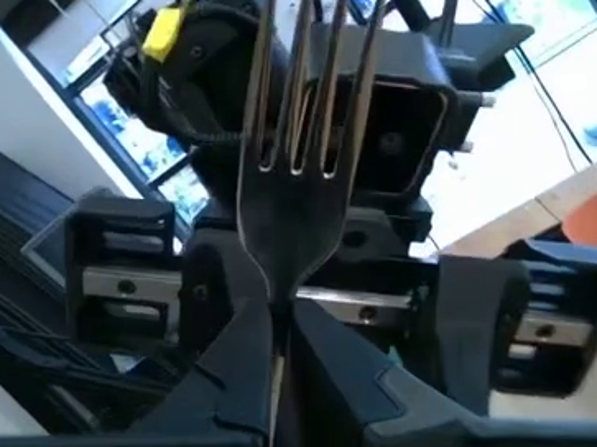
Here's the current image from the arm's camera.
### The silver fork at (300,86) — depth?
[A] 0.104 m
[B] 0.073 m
[A]

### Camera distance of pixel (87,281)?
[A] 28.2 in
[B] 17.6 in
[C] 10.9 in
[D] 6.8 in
[D]

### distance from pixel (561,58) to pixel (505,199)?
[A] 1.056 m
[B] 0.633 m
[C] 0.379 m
[A]

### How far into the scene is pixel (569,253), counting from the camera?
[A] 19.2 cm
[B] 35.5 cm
[A]

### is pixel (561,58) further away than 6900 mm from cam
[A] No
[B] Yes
[A]

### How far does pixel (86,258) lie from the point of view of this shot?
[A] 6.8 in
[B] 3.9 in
[A]

